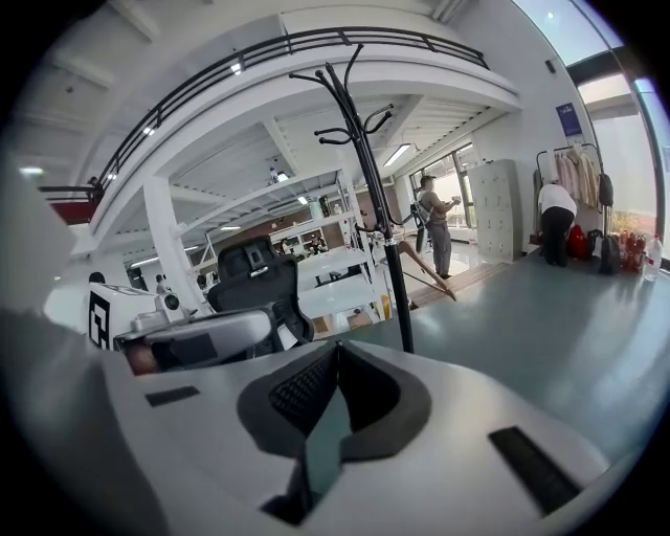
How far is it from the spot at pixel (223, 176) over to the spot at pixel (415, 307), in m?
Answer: Around 3.875 m.
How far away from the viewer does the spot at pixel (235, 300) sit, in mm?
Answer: The spot at pixel (235, 300) sits about 708 mm away.
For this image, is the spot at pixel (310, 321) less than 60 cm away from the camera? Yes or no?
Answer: No
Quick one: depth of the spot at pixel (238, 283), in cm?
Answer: Roughly 69.8 cm from the viewpoint.
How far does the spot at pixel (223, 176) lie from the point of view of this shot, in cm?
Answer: Around 238.6 cm.
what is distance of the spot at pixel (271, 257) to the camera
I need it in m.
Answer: It's about 0.872 m away.
